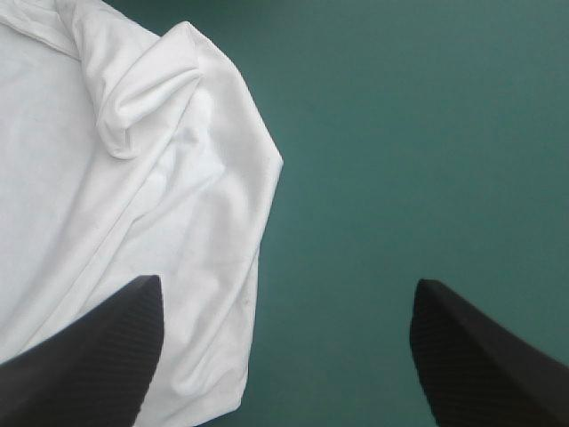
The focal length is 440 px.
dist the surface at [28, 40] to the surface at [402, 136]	34.7 cm
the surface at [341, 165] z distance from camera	40.9 cm
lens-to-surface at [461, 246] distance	40.1 cm
